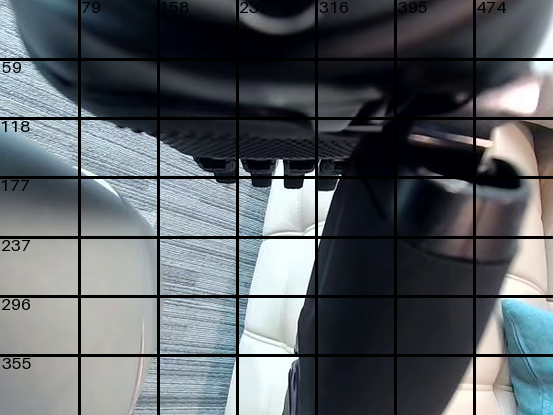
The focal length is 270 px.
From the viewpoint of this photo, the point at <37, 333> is 121 mm away.
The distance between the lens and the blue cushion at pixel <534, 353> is 388 mm.
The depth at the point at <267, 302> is 539 mm.
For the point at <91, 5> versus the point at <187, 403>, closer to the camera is the point at <91, 5>.
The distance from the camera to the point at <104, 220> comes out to 194 mm.
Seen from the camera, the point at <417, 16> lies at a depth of 40 mm.
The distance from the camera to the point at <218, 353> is 602 mm.
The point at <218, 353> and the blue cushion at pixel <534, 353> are 578 mm apart.
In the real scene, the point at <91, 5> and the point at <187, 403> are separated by 689 mm, point to point.
